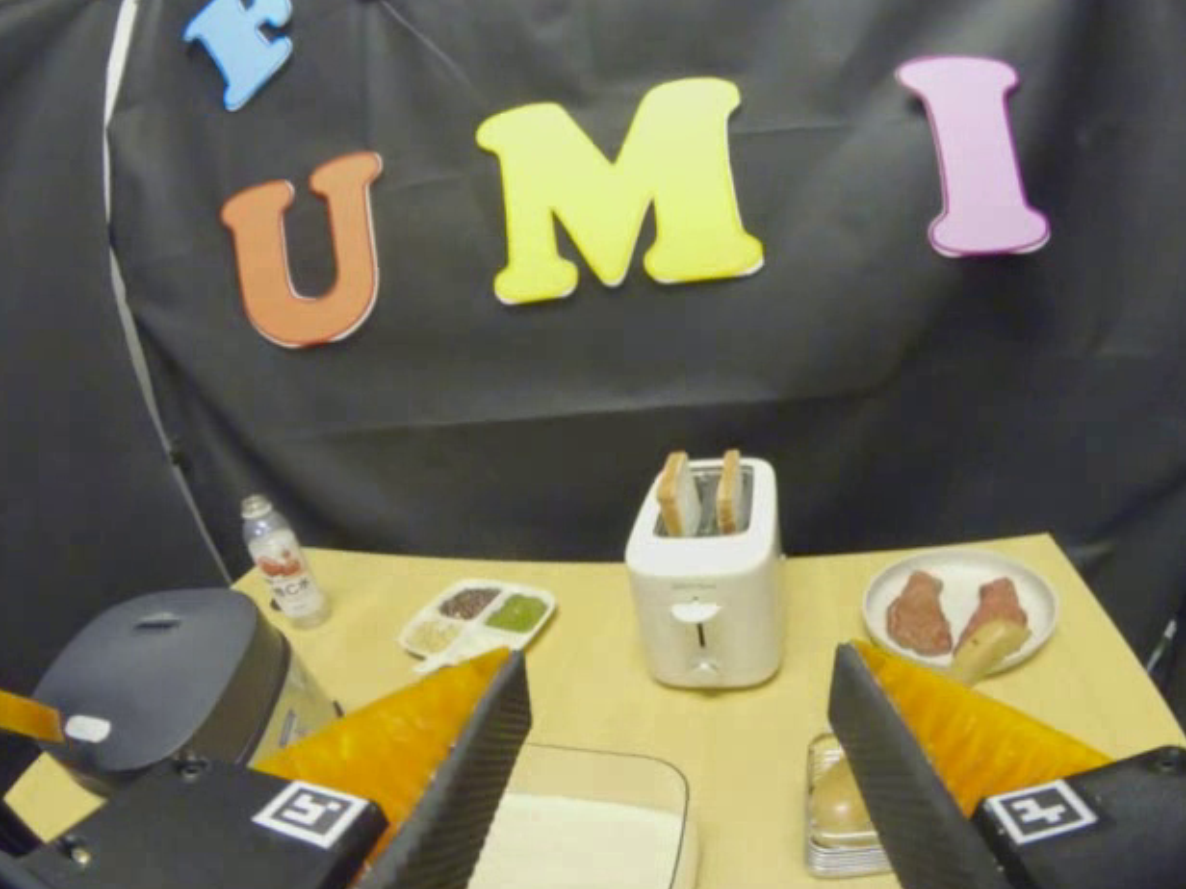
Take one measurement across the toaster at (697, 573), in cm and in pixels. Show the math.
Real size ≈ 12.5 cm
Opposite edges: (628, 573), (780, 573)
Apparent size = 780 − 628 = 152 px
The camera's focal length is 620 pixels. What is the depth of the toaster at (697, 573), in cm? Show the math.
Depth = focal length × real size / apparent size = 620 × 12.5 / 152 = 51.0 cm
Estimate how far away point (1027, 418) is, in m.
0.757
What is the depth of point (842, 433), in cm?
80.1
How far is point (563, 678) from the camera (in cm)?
56.7
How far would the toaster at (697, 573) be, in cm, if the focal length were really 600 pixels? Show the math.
Depth = focal length × real size / apparent size = 600 × 12.5 / 152 = 49.3 cm
